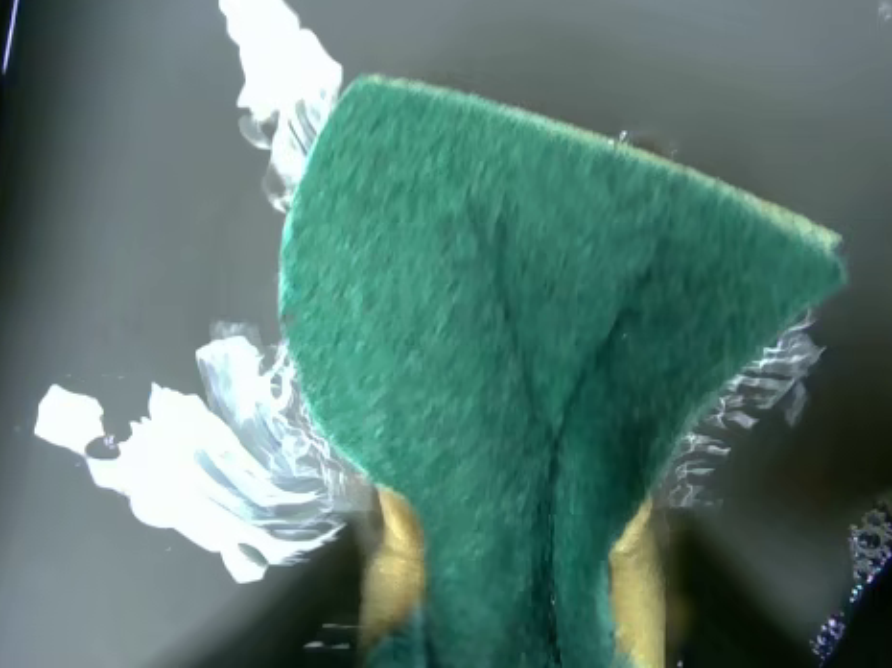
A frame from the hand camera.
how much distance between gripper fingers and the green sponge
[meters] A rough figure will do. Return JSON.

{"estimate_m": 0.04}

